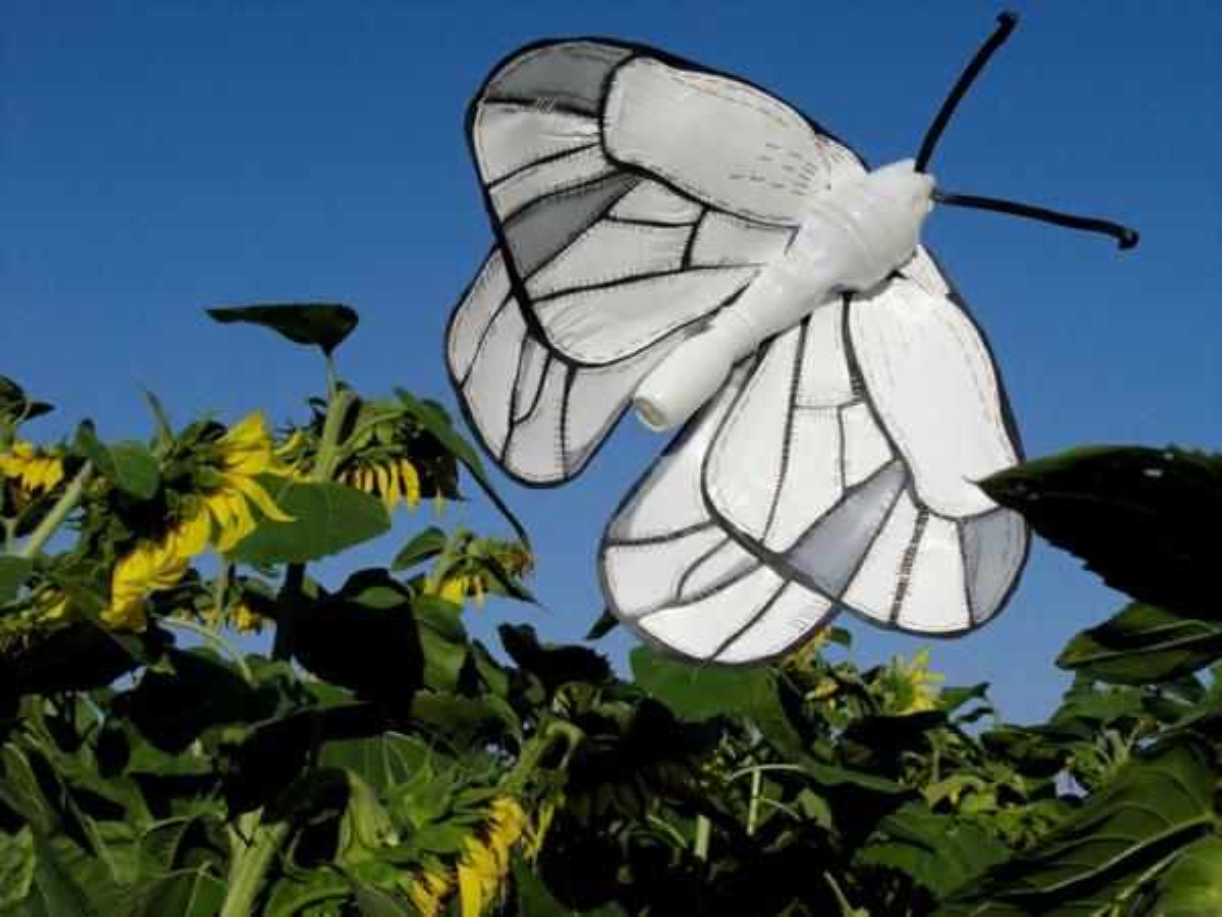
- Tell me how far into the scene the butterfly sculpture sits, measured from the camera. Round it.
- 1.8 m.
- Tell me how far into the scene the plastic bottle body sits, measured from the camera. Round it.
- 1.8 m.
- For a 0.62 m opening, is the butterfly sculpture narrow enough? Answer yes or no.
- Yes.
